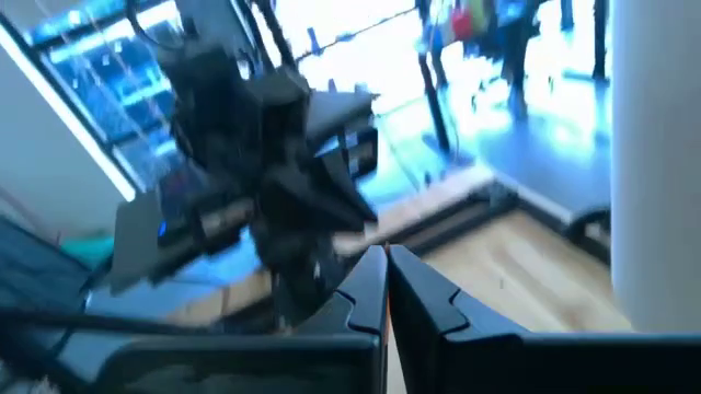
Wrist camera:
Given the point at column 318, row 343 and the point at column 329, row 31, the farther one from the lens is the point at column 329, row 31.
The point at column 164, row 187 is at a depth of 1066mm.
Ranking the point at column 625, row 31 and the point at column 416, row 24 by depth, the farther comes out as the point at column 416, row 24.
distance from the point at column 416, row 24 to the point at column 329, row 31 is roughly 841mm
In camera coordinates, the point at column 622, row 22 has a depth of 141mm.
The 3D distance between the point at column 622, row 22 and the point at column 318, row 343 comes to 176mm.
The camera sees the point at column 49, row 278 at a depth of 2430mm.
